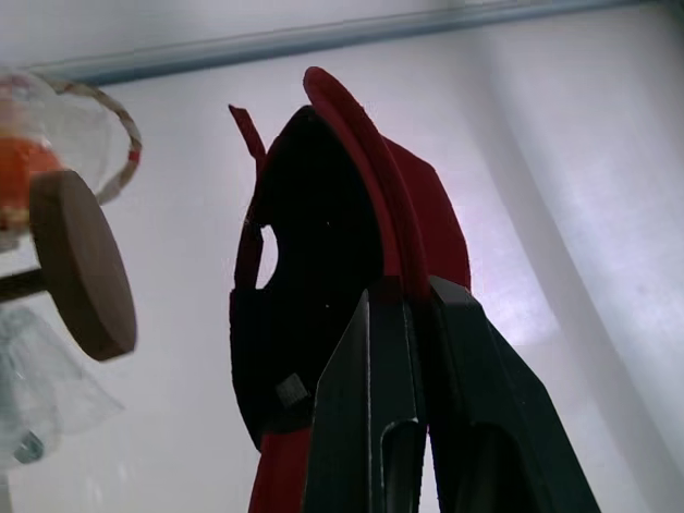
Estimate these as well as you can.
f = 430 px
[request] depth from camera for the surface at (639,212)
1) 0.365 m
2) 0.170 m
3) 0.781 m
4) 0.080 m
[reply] 3
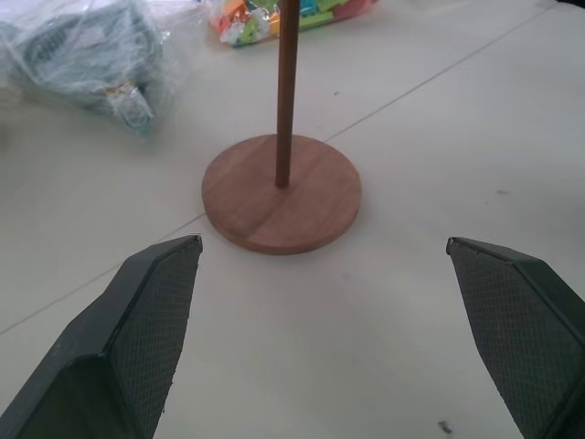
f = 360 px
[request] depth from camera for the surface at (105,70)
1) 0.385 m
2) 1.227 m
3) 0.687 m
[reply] 1
